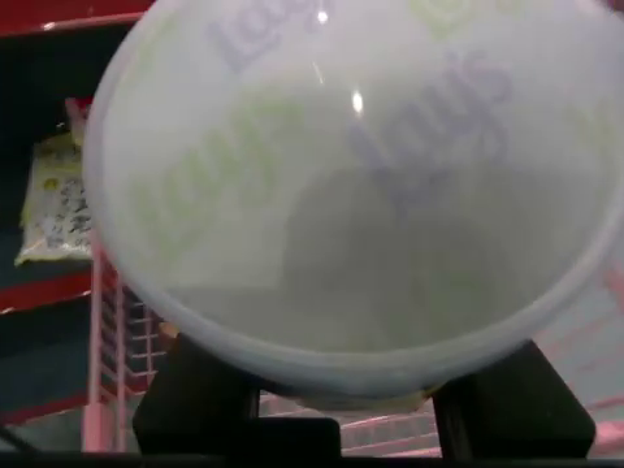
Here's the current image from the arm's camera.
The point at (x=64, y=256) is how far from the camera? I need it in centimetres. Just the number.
62.5
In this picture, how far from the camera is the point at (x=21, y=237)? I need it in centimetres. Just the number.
64.7
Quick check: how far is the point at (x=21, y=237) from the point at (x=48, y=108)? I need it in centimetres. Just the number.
22.6
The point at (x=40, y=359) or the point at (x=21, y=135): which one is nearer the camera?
point at (x=21, y=135)
